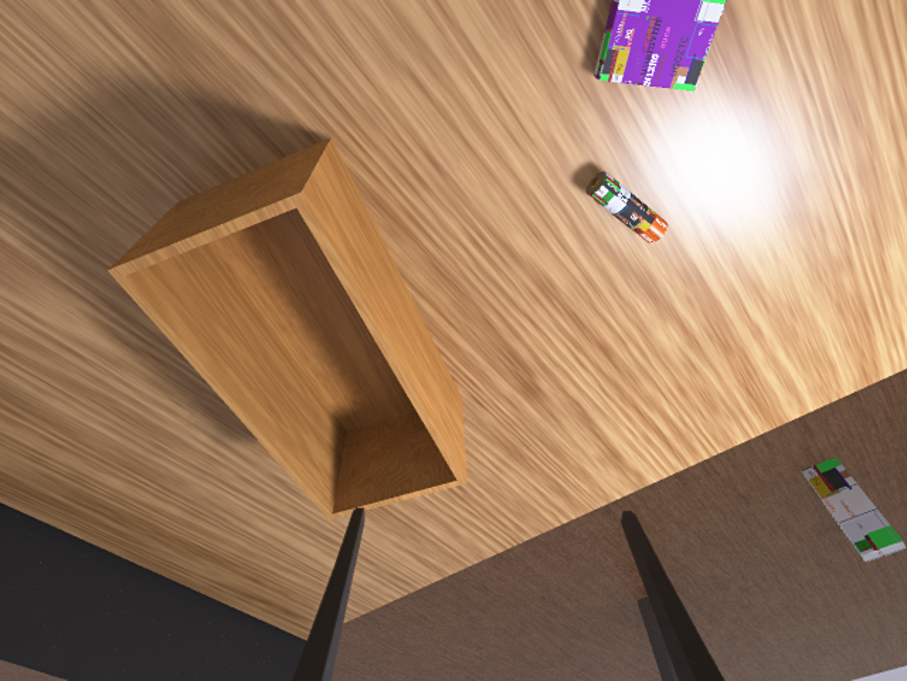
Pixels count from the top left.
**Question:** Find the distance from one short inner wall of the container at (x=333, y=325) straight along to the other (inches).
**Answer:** 10.4 in

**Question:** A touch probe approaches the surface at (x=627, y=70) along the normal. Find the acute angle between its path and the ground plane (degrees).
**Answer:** 90 degrees

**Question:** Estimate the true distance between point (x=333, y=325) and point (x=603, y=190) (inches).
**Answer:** 10.0 in

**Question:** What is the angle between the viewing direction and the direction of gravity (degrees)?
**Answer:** 37 degrees

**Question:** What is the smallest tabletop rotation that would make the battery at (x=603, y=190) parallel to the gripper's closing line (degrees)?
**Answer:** 36 degrees

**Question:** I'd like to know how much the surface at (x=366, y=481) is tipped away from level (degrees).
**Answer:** 90 degrees

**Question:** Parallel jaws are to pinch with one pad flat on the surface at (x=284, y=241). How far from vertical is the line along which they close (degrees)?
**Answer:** 0 degrees

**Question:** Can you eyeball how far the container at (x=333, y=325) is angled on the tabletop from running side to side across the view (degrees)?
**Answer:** 69 degrees

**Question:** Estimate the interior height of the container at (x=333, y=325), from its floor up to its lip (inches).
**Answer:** 4.0 in

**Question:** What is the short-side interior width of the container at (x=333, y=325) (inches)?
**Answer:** 4.7 in

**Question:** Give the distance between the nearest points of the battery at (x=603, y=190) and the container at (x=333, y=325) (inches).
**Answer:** 6.5 in

